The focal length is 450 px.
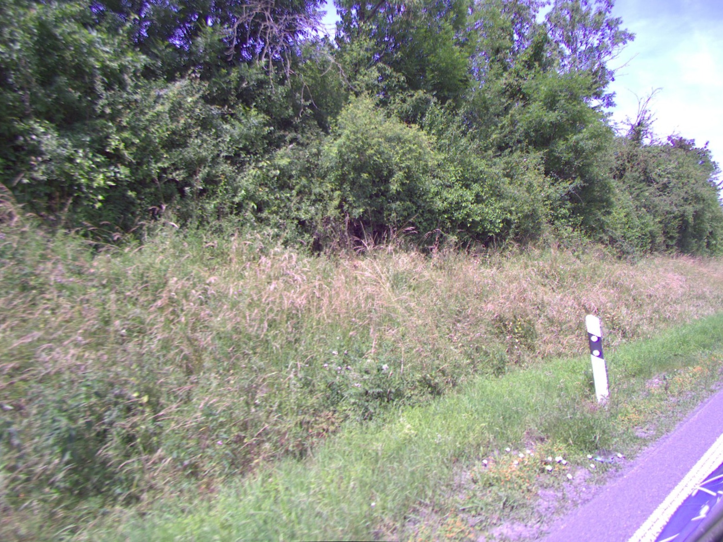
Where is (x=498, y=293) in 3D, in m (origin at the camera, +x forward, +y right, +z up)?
(8.34, 2.52, -0.39)

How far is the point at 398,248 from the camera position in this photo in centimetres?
937

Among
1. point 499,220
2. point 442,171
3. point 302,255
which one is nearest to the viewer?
point 302,255

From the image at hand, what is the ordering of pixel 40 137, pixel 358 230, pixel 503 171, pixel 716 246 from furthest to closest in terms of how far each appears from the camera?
pixel 716 246, pixel 503 171, pixel 358 230, pixel 40 137

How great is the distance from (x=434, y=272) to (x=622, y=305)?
472cm

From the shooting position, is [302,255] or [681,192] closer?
[302,255]

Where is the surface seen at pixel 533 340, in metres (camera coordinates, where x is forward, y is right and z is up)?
(7.82, 2.97, -1.15)

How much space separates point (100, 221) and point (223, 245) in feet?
5.25

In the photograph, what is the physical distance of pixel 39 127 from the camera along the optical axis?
16.0 ft

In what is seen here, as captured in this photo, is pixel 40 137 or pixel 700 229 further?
pixel 700 229

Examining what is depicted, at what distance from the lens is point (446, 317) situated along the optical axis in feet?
21.8

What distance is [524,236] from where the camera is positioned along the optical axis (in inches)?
502

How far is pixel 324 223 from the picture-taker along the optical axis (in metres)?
7.94

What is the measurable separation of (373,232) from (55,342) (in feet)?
22.8

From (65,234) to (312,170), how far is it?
4.03 m

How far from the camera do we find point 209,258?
6318 millimetres

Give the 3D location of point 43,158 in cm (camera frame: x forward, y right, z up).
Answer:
(492, -357, 122)

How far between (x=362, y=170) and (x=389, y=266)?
1.97m

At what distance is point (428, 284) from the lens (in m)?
7.36

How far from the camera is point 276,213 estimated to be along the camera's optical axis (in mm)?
7418

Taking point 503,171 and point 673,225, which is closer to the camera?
point 503,171

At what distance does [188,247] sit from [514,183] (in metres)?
9.03

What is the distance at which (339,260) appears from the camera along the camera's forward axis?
7614mm
